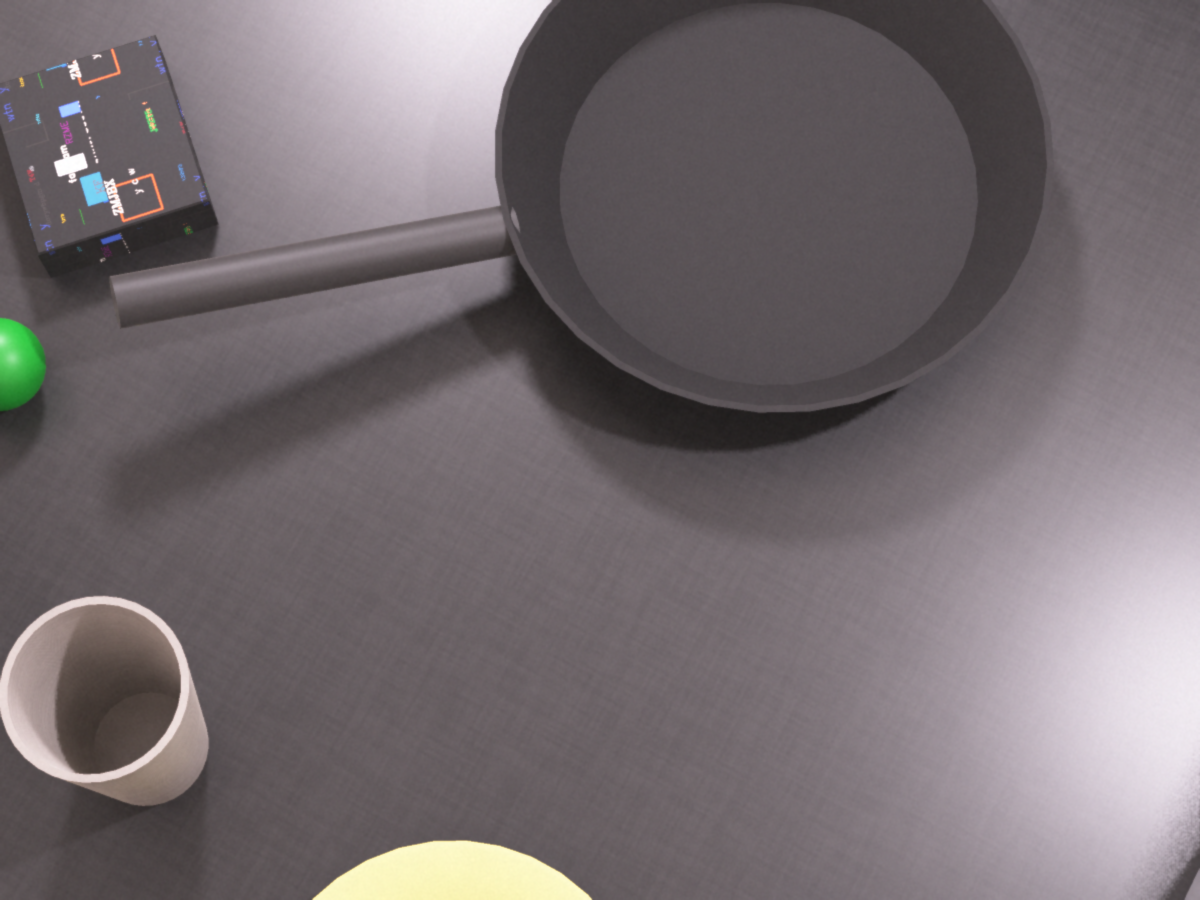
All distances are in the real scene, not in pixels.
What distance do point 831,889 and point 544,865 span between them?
0.12m

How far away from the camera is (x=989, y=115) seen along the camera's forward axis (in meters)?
1.08

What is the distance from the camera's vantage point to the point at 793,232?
3.540 ft

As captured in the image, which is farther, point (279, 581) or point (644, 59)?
point (644, 59)

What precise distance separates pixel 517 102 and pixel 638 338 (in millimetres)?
115

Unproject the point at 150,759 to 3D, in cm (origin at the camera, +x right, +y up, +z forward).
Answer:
(-16.6, -11.4, 90.2)

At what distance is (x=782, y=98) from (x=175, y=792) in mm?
406

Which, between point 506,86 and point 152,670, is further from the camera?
point 506,86

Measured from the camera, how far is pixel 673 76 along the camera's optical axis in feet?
3.62

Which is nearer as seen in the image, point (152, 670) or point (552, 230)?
point (152, 670)

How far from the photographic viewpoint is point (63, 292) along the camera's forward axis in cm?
107.9

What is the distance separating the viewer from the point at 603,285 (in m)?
1.07

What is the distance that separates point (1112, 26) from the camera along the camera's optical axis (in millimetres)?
1114

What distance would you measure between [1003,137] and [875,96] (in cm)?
6.4

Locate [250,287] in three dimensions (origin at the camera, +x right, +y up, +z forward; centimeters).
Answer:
(-14.5, 6.7, 101.1)

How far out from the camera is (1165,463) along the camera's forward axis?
1047 mm

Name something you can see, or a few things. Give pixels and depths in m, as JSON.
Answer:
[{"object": "cup", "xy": [105, 701], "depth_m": 1.006}, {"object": "pan", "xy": [729, 195], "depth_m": 1.085}]

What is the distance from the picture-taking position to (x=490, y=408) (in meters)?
1.06
